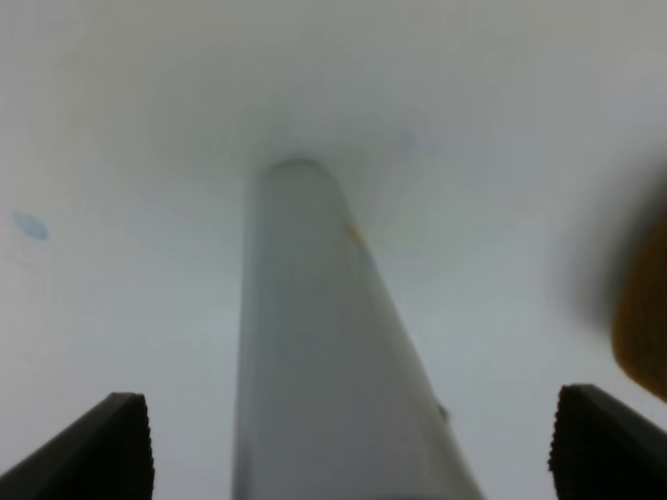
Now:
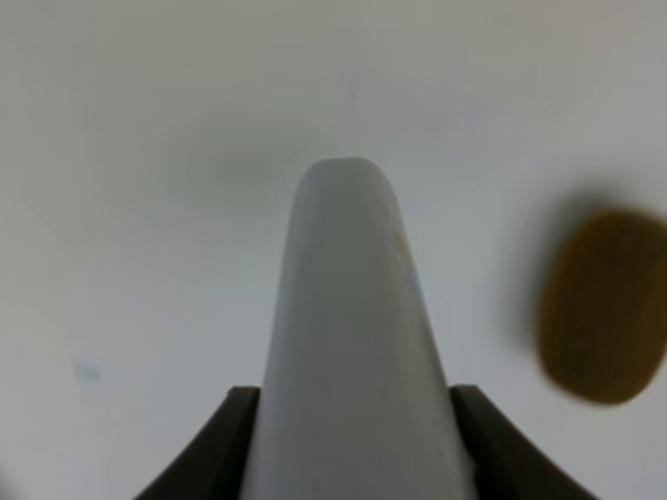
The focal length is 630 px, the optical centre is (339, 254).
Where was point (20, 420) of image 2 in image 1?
out of view
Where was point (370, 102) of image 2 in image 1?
out of view
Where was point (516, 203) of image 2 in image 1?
[603, 152]
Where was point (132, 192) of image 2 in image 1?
[124, 24]
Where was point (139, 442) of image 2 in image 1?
[75, 350]
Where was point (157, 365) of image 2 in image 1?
[116, 261]
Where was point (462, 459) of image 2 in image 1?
on the gripper
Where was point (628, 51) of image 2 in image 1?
out of view
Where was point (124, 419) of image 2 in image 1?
[61, 319]
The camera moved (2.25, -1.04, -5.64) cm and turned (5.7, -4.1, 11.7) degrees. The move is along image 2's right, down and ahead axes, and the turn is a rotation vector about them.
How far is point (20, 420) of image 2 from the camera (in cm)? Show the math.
Match in image 1: out of view, so can't triangulate
Depth by eye ≈ 27.2 cm
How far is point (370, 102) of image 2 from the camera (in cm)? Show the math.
Match in image 1: out of view, so can't triangulate
Depth by eye ≈ 24.4 cm
